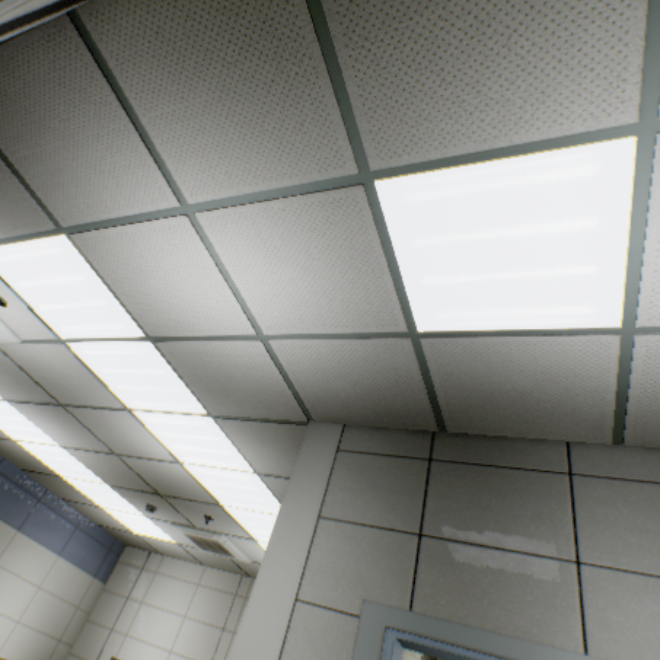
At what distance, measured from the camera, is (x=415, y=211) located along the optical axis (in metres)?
2.06

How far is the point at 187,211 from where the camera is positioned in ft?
7.97

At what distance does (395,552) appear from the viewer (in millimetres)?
2880

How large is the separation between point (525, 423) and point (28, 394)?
16.1 feet

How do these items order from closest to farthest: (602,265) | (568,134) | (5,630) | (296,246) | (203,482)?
(568,134)
(602,265)
(296,246)
(203,482)
(5,630)

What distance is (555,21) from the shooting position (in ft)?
4.67

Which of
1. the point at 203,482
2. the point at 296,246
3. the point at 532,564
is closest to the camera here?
the point at 296,246

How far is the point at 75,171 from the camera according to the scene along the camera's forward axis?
240 centimetres

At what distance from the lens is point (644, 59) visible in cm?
146

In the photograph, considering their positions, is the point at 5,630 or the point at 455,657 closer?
the point at 455,657

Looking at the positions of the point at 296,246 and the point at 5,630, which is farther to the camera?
the point at 5,630

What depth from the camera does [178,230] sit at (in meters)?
2.53

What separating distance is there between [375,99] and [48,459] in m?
6.97

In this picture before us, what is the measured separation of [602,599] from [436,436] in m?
1.20

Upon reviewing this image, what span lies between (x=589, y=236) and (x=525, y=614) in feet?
6.17

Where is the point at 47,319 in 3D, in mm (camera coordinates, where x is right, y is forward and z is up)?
(-2301, 3673, 91)

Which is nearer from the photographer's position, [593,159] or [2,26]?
[2,26]

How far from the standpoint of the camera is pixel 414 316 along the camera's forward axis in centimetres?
255

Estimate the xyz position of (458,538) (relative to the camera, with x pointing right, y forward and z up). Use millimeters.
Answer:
(730, 2832, -1187)

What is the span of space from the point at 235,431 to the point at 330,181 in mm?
2806

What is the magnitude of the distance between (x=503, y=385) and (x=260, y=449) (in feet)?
7.88

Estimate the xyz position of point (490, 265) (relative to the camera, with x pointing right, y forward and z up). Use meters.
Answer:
(0.73, 2.18, 0.30)

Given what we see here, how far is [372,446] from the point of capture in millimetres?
3417
